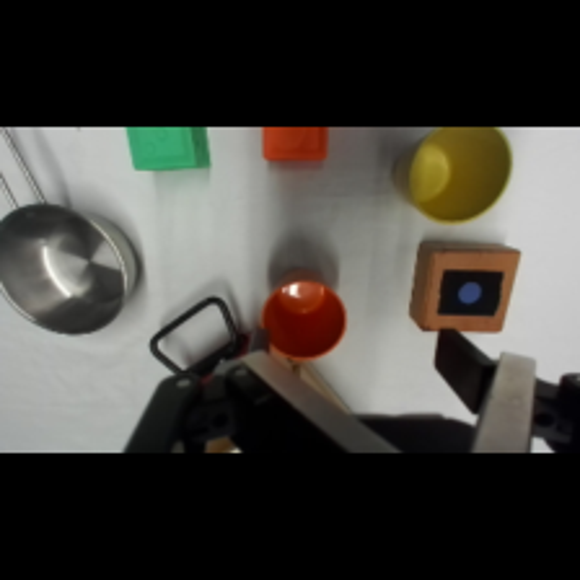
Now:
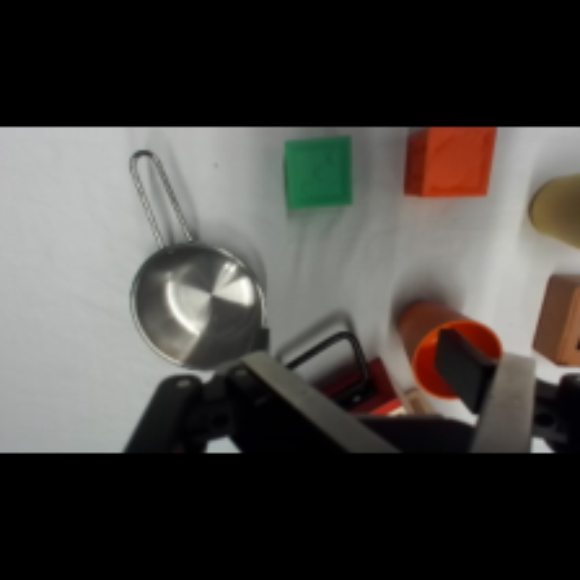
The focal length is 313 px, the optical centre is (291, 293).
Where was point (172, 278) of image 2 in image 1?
[46, 243]
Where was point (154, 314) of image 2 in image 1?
[25, 279]
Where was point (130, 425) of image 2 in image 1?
[27, 393]
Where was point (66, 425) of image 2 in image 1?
out of view
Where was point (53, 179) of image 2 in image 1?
out of view
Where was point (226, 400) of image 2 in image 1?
on the gripper
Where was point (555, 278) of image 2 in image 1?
[424, 244]
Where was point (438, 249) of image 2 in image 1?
[308, 215]
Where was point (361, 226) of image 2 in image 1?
[229, 191]
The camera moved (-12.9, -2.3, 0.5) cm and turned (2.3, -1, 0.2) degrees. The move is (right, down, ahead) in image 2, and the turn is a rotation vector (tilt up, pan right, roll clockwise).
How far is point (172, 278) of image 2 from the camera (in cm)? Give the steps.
Match in image 1: (46, 243)
Lens distortion: small
Without the rotation = (46, 243) rotated by (-2.3, 1, -0.2) degrees = (56, 257)
Shift in x = 56 - 172 = -116 px
Pixels from centre = 56 - 291 = -235 px
Depth = (focal length · move right - pixels from centre · move ahead) / shift = (313 · (-12.9) - (-235) · 0.5) / (-116) = (-4037.7 - (-117.5)) / (-116) = -3920.2 / (-116) = 33.8 cm
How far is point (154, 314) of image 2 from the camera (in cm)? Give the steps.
Match in image 1: (25, 279)
Lens distortion: small
Without the rotation = (25, 279) rotated by (-2.3, 1, -0.2) degrees = (34, 293)
Shift in x = 34 - 154 = -120 px
Pixels from centre = 34 - 291 = -257 px
Depth = (focal length · move right - pixels from centre · move ahead) / shift = (313 · (-12.9) - (-257) · 0.5) / (-120) = (-4037.7 - (-128.5)) / (-120) = -3909.2 / (-120) = 32.6 cm
